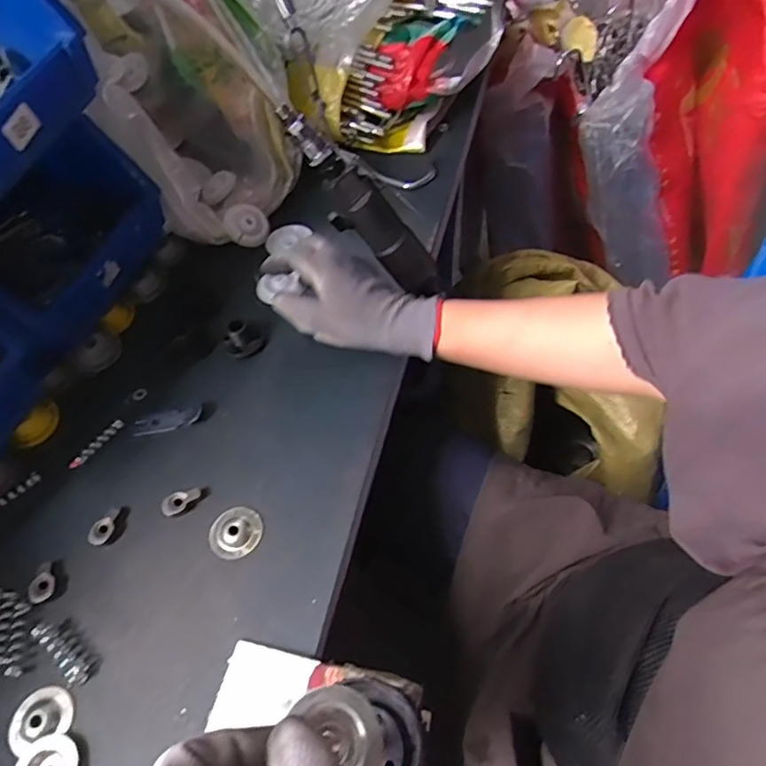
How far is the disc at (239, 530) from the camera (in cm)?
41.8
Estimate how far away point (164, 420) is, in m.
0.479
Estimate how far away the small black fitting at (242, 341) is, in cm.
51.5
